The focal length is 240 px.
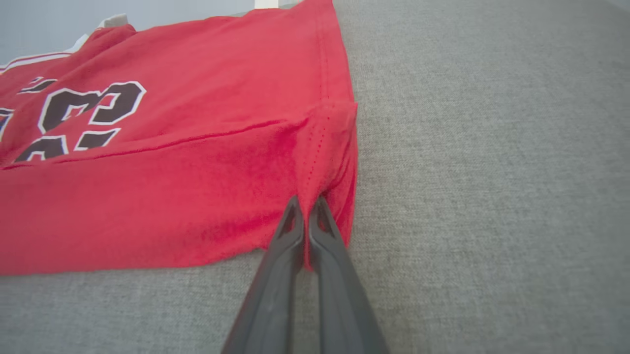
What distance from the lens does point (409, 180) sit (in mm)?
111

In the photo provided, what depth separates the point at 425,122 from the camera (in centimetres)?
12.9

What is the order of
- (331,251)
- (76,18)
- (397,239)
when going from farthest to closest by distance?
1. (76,18)
2. (397,239)
3. (331,251)

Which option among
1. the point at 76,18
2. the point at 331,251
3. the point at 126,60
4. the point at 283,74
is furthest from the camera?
the point at 76,18

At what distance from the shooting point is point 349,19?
21.6 centimetres

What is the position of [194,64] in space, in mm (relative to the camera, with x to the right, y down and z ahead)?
(-97, -105, 188)

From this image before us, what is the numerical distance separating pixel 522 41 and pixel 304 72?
15.8cm

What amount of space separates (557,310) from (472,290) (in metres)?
0.03

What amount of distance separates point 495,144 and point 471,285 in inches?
2.87

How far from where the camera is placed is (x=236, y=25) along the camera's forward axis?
0.22 m

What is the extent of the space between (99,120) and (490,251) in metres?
0.23

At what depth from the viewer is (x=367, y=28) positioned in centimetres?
20.0

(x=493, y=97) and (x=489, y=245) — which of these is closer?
(x=489, y=245)

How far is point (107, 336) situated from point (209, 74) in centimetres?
16.9

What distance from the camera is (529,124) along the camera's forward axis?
0.12 meters

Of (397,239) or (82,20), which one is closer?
(397,239)

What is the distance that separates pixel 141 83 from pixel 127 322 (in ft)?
0.57

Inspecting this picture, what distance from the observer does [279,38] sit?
199 millimetres

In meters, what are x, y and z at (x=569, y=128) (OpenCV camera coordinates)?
(0.129, -0.035, 0.117)

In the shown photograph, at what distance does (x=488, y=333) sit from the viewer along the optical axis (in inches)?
3.12

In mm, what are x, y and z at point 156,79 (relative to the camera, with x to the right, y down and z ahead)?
(-123, -90, 182)

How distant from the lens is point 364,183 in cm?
11.3
